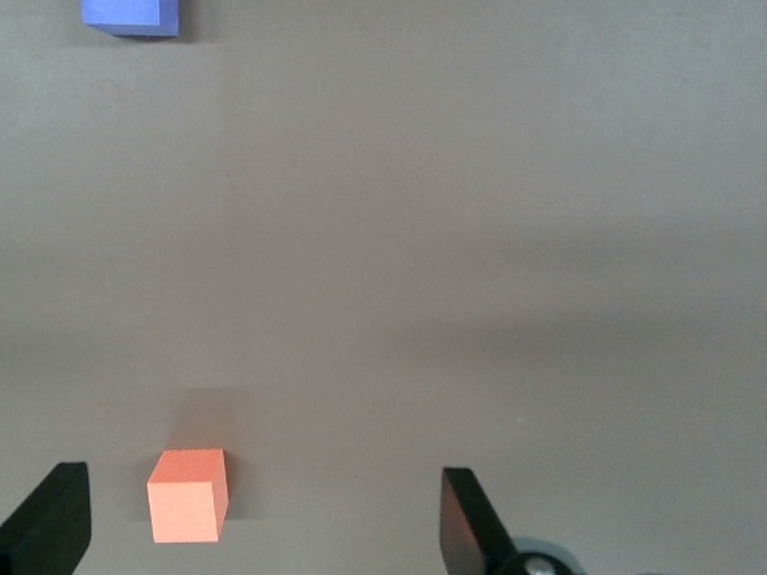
> Compared with panning right, does panning the camera left carry less or more chance of the orange block at (187, 483) blocking the middle of the view?
more
> To tow the orange block at (187, 483) closer to the centre of the photo, which side of it should the rope be tied to, left or right?
right
